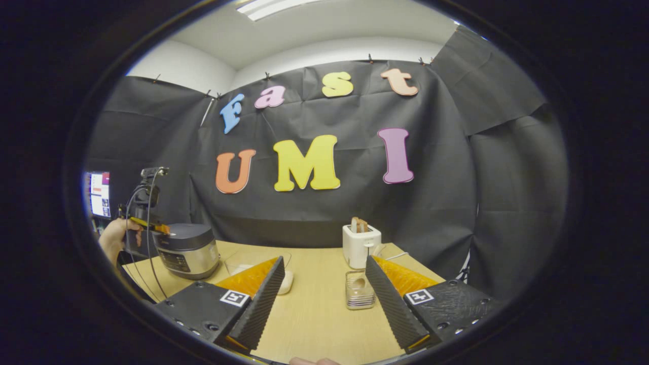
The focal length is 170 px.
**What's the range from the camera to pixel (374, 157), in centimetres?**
74.0 cm.

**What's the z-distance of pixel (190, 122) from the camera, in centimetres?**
93.3 cm.

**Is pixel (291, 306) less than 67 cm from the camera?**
Yes.

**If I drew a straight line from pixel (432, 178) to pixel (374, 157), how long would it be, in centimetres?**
31.8 cm.

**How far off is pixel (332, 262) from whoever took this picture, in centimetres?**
65.6 cm.

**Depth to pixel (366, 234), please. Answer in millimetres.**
571 mm.

